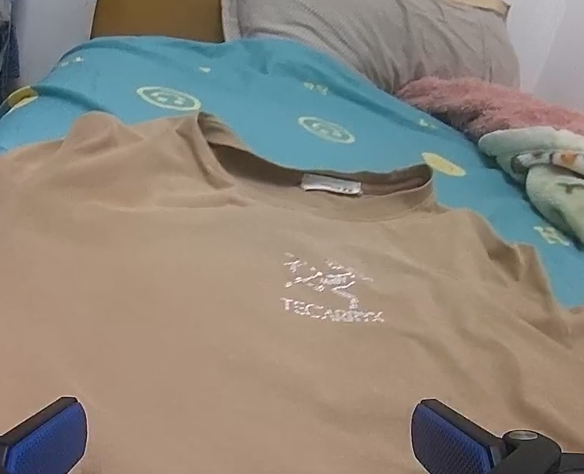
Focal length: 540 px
From this vantage point, how far off is the teal bedsheet at (246,92)? Use a full sentence.
Answer: In this image, the depth of the teal bedsheet at (246,92) is roughly 71.6 centimeters.
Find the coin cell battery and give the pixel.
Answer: I'd need a view that shows the coin cell battery, and this one doesn't.
